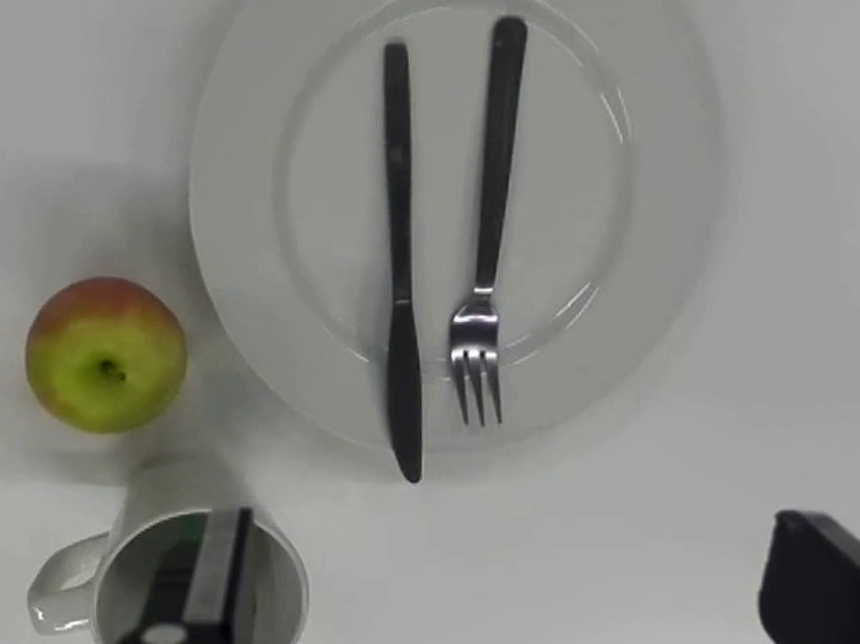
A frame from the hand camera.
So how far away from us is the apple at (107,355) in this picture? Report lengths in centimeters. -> 39.8 centimeters
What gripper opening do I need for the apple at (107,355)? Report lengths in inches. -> 2.5 inches
